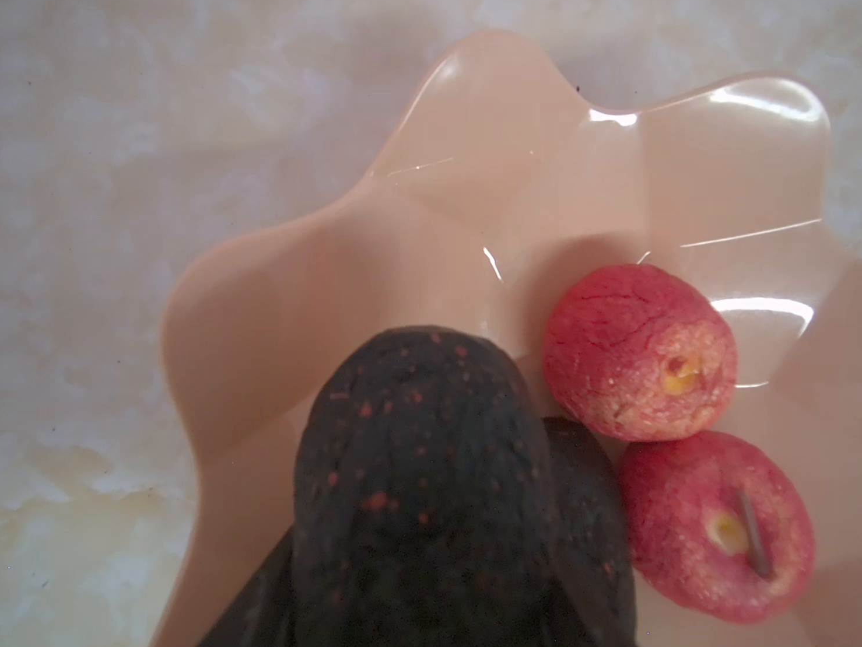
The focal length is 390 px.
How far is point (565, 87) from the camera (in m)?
0.116
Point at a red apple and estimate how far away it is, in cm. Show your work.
Position in the image: (640, 355)
Opposite edges: (640, 265), (640, 440)
Size in the image = 440 − 265 = 175 px
Actual size ≈ 5.2 cm
Distance from the camera = focal length × actual size ÷ size in the image = 390 × 5.2 ÷ 175 = 11.6 cm
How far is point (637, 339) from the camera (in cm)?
11.4
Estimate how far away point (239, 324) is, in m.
0.100
